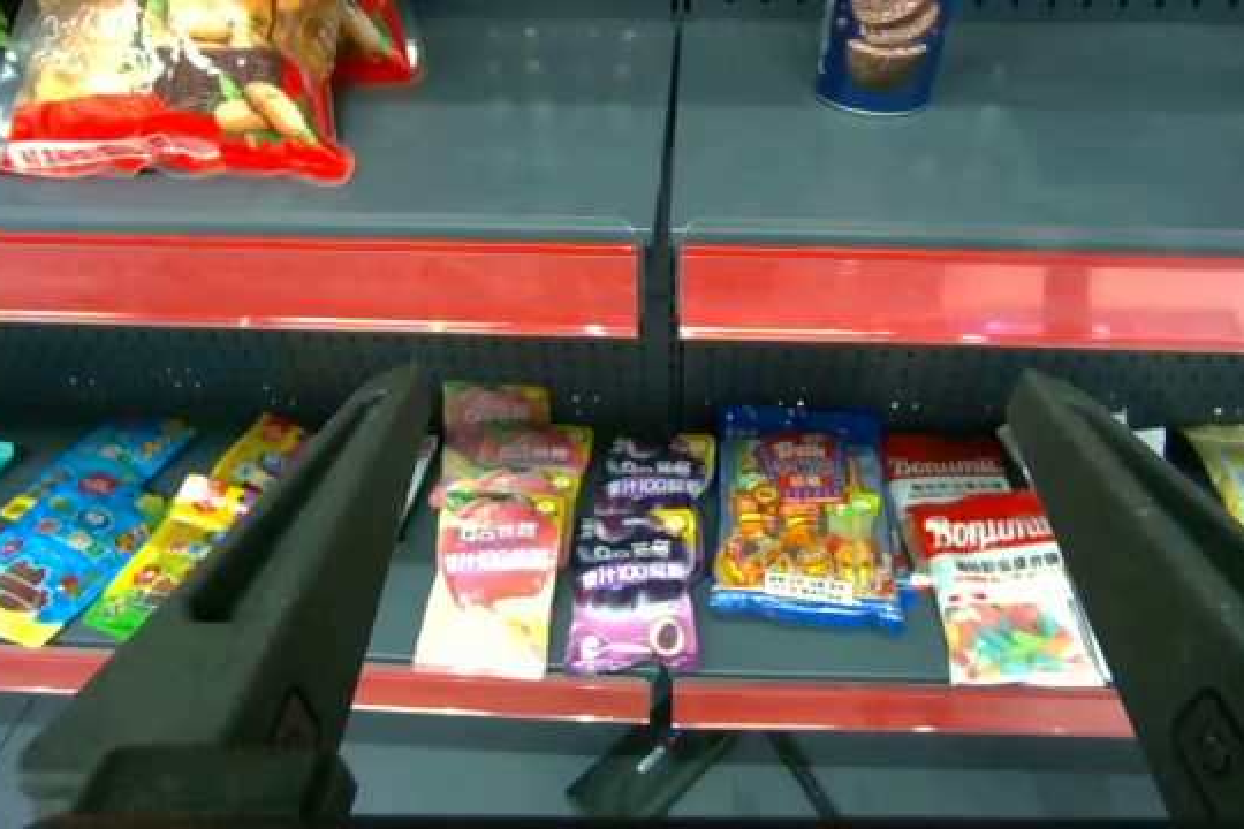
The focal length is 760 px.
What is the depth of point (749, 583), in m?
0.631
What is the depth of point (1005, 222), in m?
0.330
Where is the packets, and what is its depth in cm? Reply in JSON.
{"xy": [807, 519], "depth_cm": 67.2}
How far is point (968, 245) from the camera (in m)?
0.317
